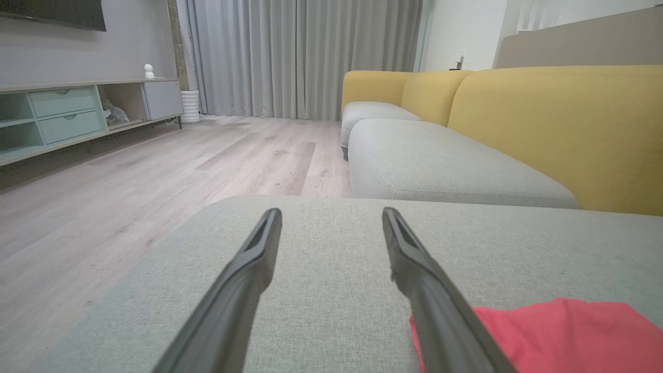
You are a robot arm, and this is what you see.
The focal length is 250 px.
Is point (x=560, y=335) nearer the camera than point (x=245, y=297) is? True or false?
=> False.
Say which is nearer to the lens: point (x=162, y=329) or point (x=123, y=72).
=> Going with point (x=162, y=329).
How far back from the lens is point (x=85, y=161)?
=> Somewhere near 163.5 centimetres.
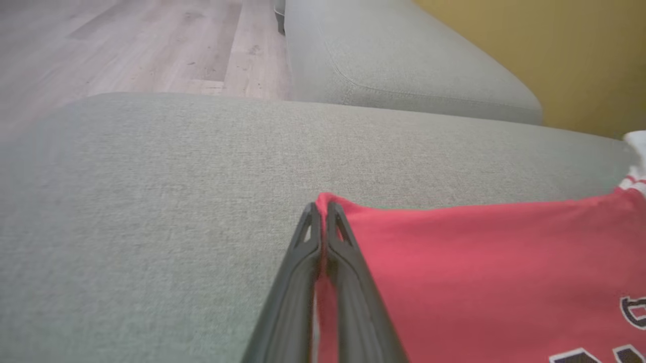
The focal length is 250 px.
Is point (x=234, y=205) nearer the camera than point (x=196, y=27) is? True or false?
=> True.
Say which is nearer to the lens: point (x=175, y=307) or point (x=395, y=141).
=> Going with point (x=175, y=307).
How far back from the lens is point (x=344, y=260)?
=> Somewhere near 7.6 centimetres.
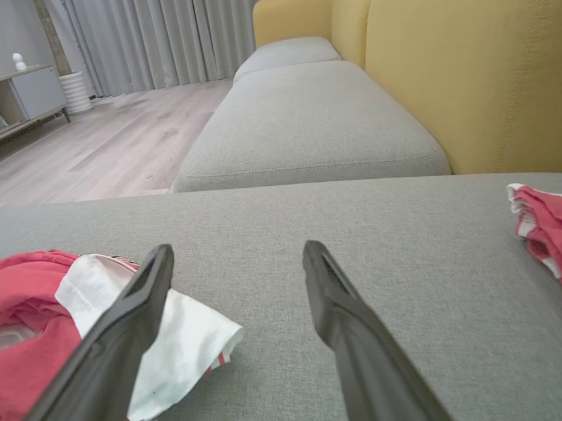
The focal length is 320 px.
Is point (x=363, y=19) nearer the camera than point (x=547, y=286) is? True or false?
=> False.
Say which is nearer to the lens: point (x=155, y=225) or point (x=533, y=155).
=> Going with point (x=155, y=225).
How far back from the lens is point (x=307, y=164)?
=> Somewhere near 63.3 centimetres.
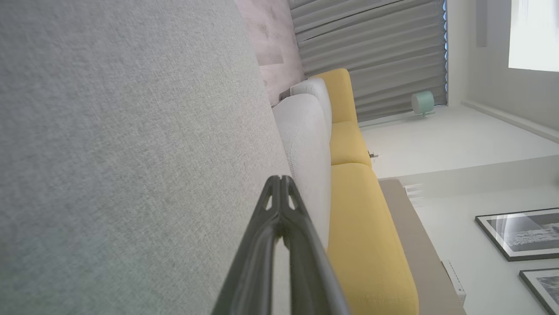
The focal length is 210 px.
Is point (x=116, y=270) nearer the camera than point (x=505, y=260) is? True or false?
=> True.
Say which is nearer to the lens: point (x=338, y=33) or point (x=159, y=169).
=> Going with point (x=159, y=169).
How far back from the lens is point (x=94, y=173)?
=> Somewhere near 10.8 centimetres.
